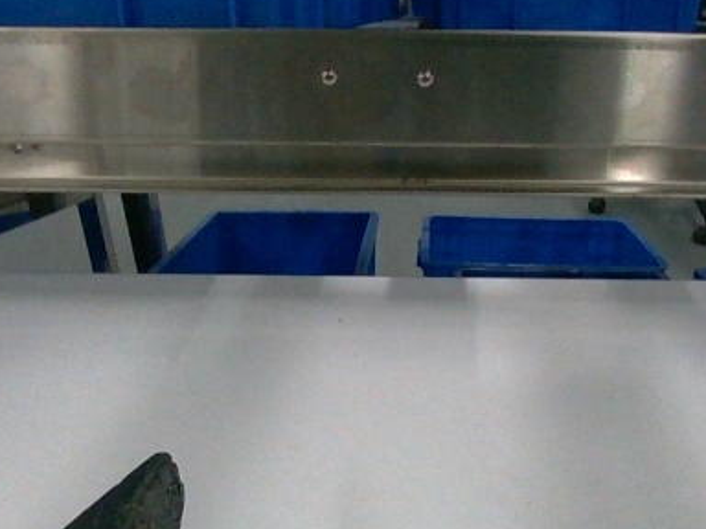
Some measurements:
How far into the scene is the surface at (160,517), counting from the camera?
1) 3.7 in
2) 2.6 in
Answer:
1
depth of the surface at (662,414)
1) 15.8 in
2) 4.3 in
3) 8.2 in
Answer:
1
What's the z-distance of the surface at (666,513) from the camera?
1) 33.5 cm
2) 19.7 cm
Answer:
1
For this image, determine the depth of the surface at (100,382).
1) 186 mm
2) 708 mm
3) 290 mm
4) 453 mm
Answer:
4
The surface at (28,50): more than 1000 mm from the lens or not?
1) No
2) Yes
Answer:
1
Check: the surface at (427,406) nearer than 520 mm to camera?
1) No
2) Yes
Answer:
2
